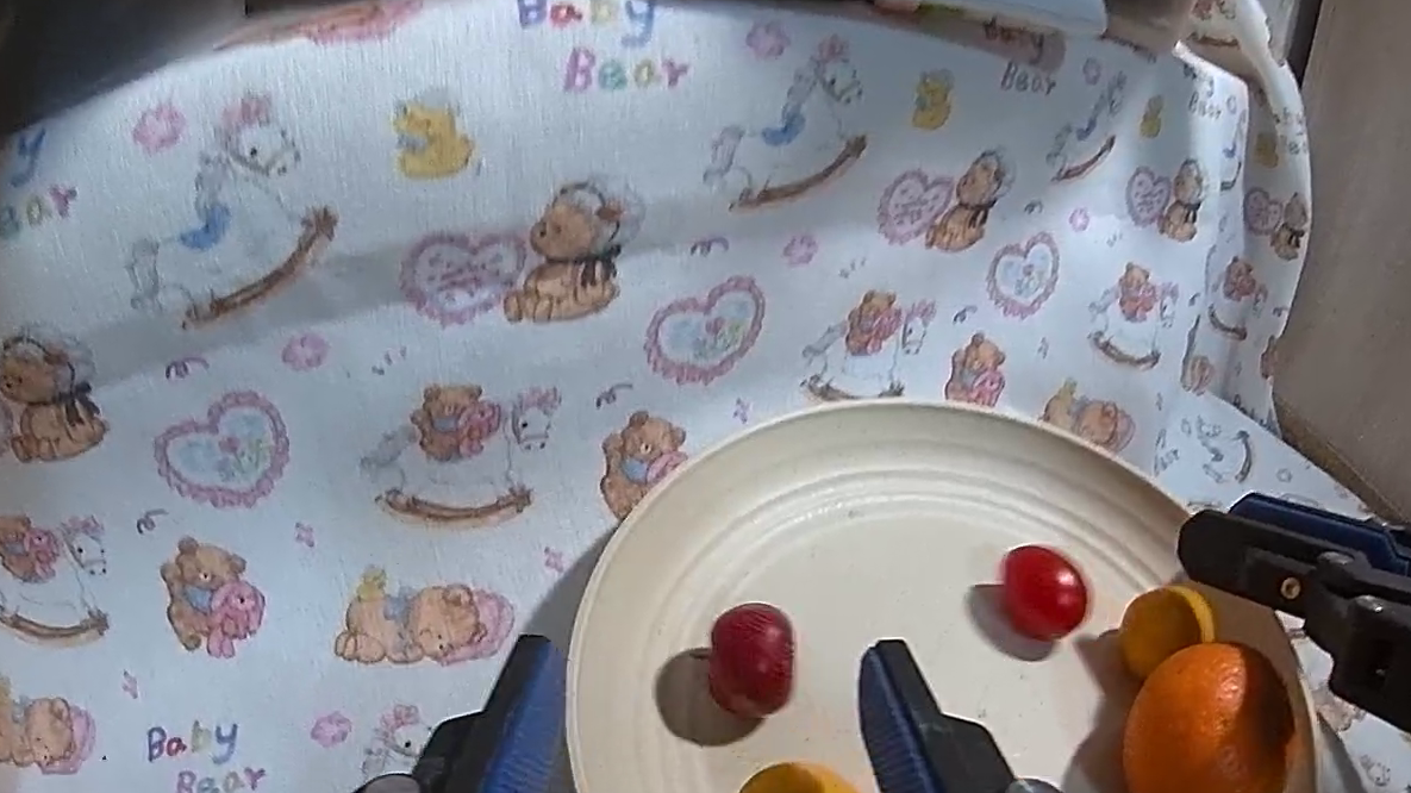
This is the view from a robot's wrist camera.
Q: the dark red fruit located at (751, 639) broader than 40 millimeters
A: no
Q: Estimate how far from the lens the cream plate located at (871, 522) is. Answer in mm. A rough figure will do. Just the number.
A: 210
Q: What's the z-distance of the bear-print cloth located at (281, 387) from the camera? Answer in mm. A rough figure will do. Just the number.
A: 148
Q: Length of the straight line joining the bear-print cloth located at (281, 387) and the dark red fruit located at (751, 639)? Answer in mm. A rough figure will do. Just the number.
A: 122
